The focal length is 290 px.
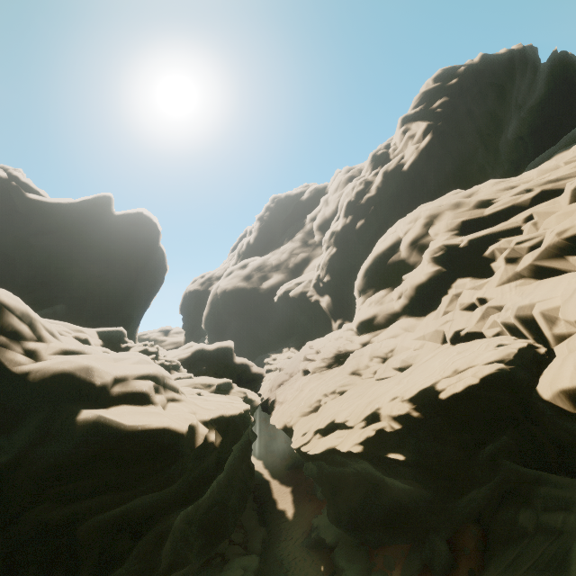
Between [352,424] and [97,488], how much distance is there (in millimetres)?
10493

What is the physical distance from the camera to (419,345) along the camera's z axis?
19406mm

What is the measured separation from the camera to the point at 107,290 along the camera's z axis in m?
37.0

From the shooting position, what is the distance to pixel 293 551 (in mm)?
22797

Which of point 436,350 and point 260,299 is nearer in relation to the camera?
point 436,350

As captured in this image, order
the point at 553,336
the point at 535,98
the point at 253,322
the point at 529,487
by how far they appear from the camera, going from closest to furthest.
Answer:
the point at 553,336
the point at 529,487
the point at 535,98
the point at 253,322

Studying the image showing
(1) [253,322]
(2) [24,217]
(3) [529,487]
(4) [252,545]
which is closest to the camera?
(3) [529,487]

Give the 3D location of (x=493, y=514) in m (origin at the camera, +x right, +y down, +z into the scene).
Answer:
(10.60, 11.67, 14.85)

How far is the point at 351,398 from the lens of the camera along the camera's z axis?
18.0 m

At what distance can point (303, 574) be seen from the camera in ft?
66.7

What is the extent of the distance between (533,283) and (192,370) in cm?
2781

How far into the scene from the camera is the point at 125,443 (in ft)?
17.6

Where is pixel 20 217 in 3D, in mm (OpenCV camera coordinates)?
(-29982, -7911, 32250)

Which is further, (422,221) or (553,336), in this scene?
(422,221)

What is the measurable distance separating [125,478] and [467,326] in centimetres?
1703

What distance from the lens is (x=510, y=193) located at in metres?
18.8

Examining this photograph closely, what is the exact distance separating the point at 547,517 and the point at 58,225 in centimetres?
4795

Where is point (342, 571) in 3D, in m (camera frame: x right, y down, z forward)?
(3.49, 18.17, 18.48)

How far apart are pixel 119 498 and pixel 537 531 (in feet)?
55.5

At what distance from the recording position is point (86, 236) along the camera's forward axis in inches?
1427

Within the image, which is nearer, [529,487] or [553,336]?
[553,336]

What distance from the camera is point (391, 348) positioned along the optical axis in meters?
21.7

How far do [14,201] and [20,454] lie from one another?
40.2 m
